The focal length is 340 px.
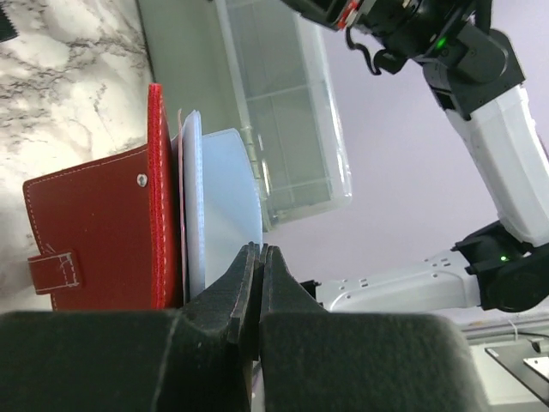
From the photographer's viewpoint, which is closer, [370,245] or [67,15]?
[67,15]

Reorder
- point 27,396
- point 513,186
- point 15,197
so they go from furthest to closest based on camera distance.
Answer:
point 513,186, point 15,197, point 27,396

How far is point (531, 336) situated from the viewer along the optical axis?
2.314ft

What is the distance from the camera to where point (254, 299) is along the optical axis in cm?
8.9

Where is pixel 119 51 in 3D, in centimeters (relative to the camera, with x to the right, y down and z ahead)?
(-17.1, -17.2, 36.0)

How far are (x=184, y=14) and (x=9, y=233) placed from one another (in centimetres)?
32.5

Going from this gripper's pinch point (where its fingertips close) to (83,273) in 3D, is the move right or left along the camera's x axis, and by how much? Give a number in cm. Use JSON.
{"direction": "left", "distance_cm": 9.0}

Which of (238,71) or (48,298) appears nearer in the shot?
(48,298)

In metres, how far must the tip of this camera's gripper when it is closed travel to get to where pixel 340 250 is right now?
0.633

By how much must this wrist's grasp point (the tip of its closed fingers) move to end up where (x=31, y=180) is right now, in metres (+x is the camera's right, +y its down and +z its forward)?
(-0.123, -0.034, 0.026)

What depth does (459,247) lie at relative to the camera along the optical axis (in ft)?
1.402

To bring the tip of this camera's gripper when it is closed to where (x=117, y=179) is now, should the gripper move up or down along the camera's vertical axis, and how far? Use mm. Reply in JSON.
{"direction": "up", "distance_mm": 33}

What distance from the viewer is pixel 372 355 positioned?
3.1 cm

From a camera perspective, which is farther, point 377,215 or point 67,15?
point 377,215

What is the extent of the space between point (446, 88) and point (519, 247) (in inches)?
8.39

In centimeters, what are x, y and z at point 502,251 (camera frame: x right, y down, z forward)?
(26.6, 4.8, 39.3)

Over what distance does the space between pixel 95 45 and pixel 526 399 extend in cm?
98.3

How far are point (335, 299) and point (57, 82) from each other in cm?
37.5

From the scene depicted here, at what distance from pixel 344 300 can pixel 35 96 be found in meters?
0.381

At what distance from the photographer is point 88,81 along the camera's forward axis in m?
0.300

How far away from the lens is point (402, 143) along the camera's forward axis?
2.260ft

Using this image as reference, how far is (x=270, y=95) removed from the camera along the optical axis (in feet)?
1.286

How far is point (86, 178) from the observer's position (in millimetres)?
168

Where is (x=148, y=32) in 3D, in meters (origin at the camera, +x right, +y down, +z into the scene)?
(-0.162, -0.224, 0.419)

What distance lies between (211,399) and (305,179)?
1.158 feet

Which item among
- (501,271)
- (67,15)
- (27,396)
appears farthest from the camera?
(501,271)

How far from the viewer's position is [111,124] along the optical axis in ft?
1.052
